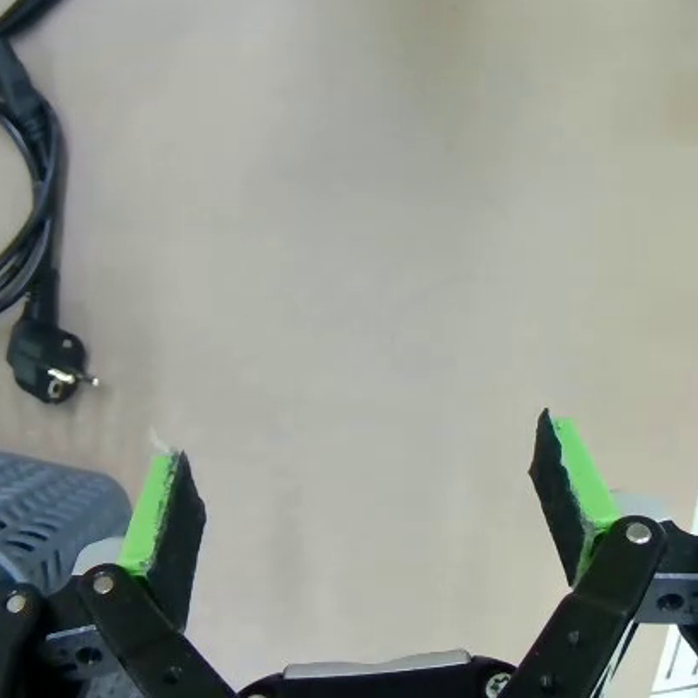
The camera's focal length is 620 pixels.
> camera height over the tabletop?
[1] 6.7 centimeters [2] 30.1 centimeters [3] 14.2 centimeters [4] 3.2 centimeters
2
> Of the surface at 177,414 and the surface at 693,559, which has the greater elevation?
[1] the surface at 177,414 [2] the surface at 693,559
2
